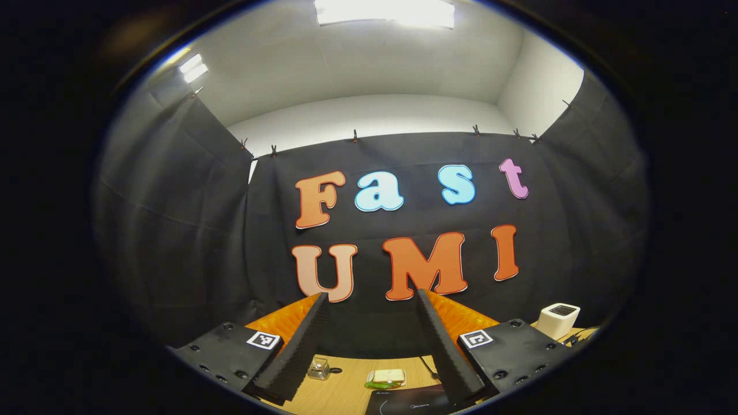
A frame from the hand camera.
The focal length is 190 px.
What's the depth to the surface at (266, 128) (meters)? 2.128 meters.
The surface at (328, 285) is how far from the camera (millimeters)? 702 millimeters.
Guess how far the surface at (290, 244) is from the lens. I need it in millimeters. 810 millimeters.
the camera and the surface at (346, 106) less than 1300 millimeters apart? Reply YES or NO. NO.
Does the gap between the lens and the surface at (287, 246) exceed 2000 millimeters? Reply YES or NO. NO.
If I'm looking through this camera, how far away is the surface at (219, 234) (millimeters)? 621 millimeters.
